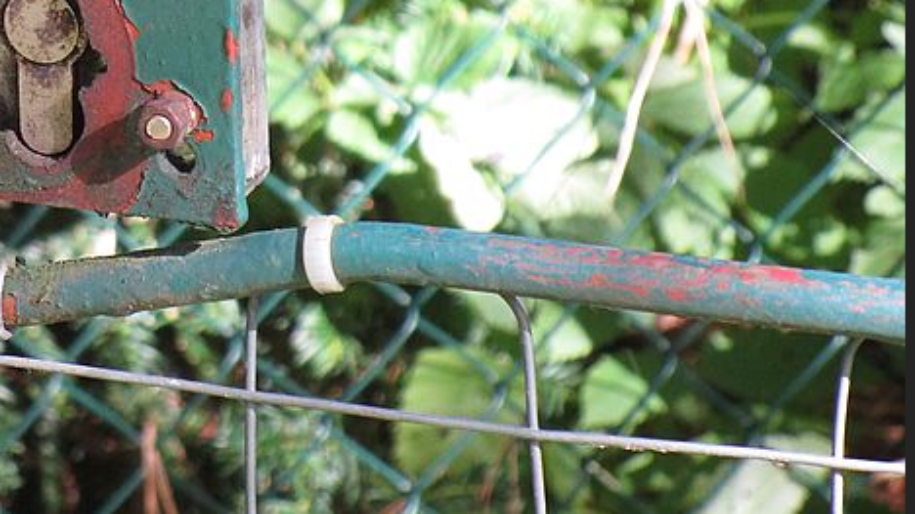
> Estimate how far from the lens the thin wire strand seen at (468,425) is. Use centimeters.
68.9 centimetres
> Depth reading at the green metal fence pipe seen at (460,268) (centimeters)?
68.6 centimetres
